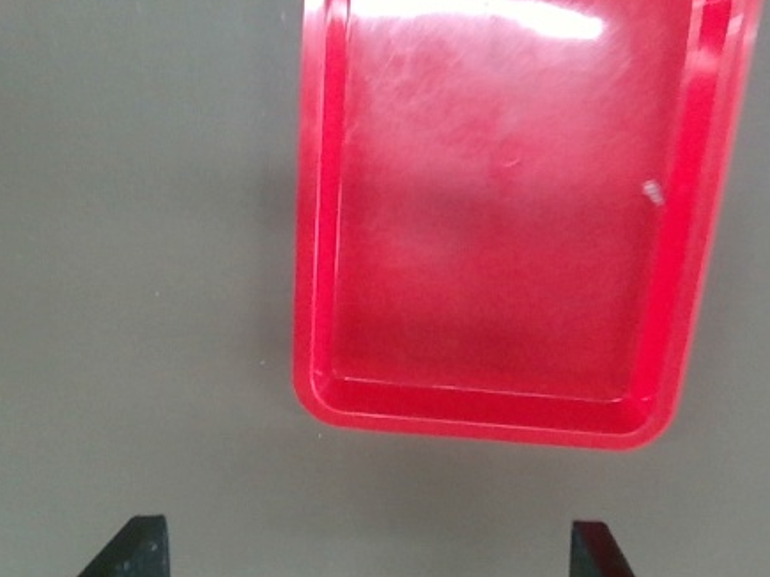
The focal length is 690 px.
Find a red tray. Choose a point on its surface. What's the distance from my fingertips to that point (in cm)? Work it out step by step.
Where the fingertips would meet: pixel (376, 537), depth ≈ 16.4 cm
Red tray: pixel (526, 76), depth ≈ 43.8 cm
Ahead = object depth - fingertip depth = 43.8 - 16.4 = 27.4 cm
Right of the fingertips ≈ 7.8 cm
Down from the fingertips ≈ -19.5 cm
Straight-line distance = √(ahead² + right² + down²) = √(27.4² + 7.8² + (-19.5)²) = 34.5 cm
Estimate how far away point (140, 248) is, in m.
0.480
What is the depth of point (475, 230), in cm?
46.7
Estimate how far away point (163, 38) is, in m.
0.439
